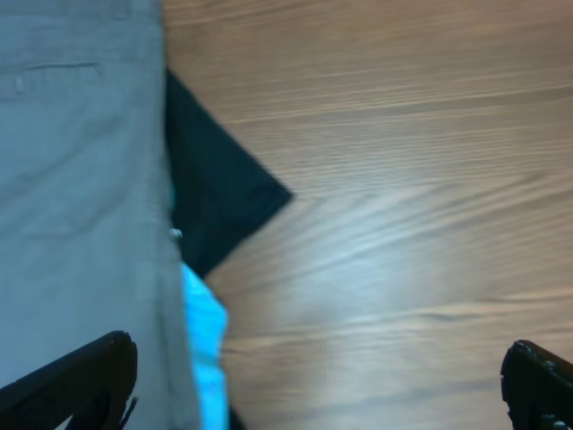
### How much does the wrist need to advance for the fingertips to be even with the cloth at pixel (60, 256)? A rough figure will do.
Close to 8 in.

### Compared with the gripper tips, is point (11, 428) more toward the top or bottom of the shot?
Point (11, 428) is nearer the bottom of the shot than the gripper tips.

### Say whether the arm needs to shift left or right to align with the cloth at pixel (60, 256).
My answer: left.

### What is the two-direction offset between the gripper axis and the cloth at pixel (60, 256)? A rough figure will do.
It's 8 in to the left and 4 in down.

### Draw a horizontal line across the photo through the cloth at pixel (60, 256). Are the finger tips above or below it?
In the photo, the finger tips are below the cloth at pixel (60, 256).

